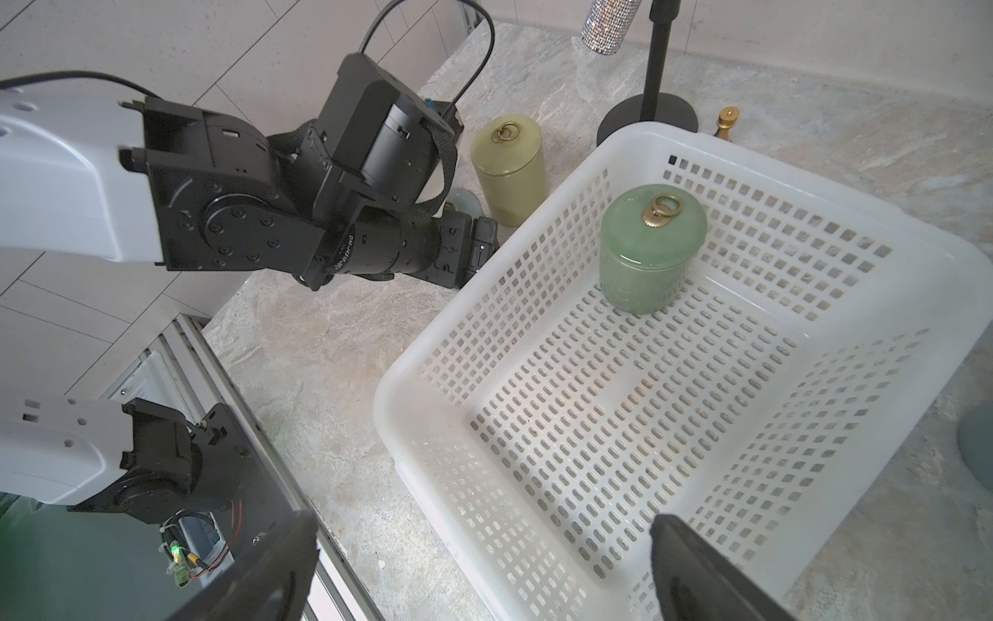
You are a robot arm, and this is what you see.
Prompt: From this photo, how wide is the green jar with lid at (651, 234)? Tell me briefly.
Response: Measured across, the green jar with lid at (651, 234) comes to 7.7 cm.

